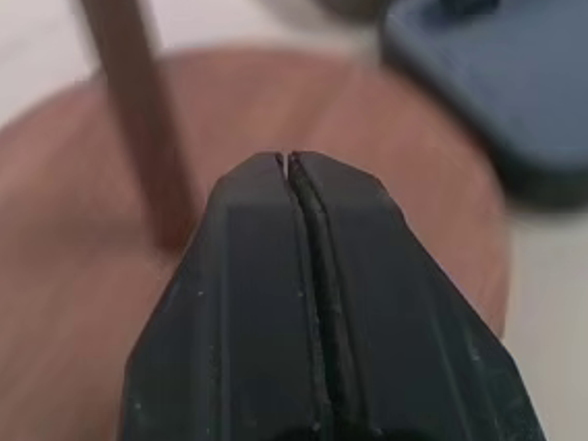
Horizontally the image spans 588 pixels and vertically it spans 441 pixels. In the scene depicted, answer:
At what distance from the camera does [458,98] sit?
0.657 ft

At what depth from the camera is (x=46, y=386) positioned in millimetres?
164

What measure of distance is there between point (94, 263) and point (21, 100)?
0.276 feet

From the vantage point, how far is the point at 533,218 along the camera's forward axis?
0.190m

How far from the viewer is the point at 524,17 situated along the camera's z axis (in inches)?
8.43

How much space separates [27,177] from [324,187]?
143 mm

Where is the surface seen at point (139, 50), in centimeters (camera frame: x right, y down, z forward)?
(-2.8, -3.0, 14.2)

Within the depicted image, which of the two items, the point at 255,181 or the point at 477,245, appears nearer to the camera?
the point at 255,181

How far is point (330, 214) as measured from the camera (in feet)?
0.249

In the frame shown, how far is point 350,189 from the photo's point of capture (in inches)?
3.14

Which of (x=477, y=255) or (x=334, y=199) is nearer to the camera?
(x=334, y=199)

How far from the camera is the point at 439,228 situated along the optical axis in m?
0.179

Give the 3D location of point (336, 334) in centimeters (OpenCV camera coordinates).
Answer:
(0.3, 0.9, 6.6)

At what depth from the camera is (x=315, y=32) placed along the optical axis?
247 mm

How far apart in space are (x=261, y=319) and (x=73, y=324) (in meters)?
0.117

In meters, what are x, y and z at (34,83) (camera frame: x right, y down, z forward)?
(-0.081, -0.042, 0.247)

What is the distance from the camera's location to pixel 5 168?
0.677 feet

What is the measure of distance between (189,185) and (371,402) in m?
0.116

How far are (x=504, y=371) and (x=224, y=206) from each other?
0.092ft

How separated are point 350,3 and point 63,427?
0.147 metres

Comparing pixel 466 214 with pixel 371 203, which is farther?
pixel 466 214
